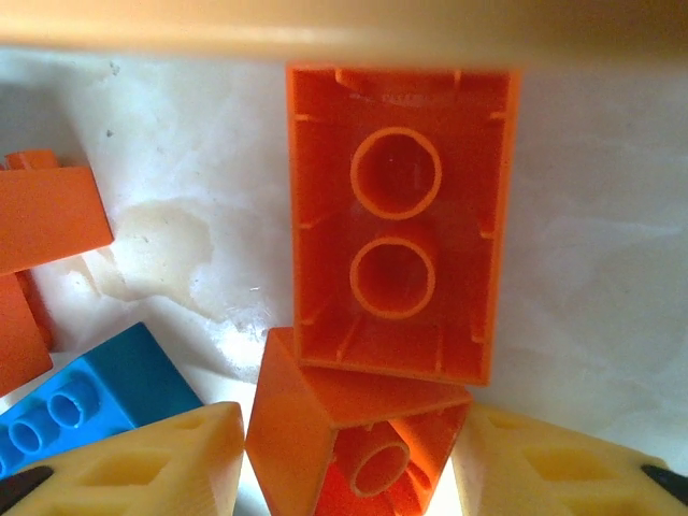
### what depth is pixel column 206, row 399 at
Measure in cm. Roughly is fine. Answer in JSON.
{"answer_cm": 11}

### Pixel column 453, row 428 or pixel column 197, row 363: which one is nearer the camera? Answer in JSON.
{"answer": "pixel column 453, row 428"}

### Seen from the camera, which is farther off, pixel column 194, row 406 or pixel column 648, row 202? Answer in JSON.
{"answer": "pixel column 194, row 406"}

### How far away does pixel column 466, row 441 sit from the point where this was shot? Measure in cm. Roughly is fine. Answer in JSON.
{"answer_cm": 8}

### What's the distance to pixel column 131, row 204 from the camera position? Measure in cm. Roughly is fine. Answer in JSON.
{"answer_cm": 10}

